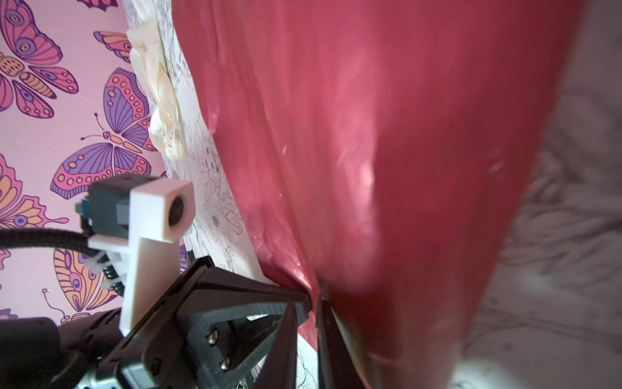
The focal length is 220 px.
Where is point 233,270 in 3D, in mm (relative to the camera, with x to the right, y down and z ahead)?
(-93, 99, 283)

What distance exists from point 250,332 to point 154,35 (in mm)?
364

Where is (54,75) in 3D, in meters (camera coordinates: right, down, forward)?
(-0.519, -0.221, 0.452)

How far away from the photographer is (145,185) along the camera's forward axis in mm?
130

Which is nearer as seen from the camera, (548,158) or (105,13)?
(548,158)

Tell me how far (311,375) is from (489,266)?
0.574 ft

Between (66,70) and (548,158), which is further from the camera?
(66,70)

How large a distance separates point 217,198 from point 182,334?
0.497 feet

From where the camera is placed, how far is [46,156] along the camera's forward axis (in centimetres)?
45.4

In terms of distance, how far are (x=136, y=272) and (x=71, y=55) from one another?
2.000 ft

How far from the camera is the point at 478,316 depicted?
74 mm

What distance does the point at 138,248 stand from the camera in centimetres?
12.5

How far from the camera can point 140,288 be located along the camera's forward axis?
5.22 inches

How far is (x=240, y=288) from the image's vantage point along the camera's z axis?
15.4cm

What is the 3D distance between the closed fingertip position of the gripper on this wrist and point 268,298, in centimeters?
5.8

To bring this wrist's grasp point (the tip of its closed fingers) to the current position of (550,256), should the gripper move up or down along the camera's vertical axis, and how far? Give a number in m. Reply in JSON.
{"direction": "up", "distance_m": 0.034}

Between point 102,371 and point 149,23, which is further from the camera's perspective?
point 149,23

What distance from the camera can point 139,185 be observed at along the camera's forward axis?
0.127 meters

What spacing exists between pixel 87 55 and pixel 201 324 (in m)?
0.644

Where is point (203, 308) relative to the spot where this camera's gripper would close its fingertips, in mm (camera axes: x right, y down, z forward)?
(-63, 20, 44)

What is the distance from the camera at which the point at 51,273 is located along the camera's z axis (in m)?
0.473

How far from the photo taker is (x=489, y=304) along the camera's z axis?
0.071m

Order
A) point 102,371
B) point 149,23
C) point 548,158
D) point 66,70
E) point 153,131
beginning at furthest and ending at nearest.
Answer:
point 66,70 → point 153,131 → point 149,23 → point 102,371 → point 548,158

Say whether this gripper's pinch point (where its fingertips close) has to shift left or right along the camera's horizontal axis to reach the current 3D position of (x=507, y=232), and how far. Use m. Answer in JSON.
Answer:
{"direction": "right", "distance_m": 0.059}

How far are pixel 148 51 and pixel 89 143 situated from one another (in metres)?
0.344

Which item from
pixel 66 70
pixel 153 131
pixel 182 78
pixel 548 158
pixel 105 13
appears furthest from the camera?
pixel 105 13

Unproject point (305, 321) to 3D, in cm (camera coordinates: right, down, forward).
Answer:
(0.0, 8.3, 14.8)
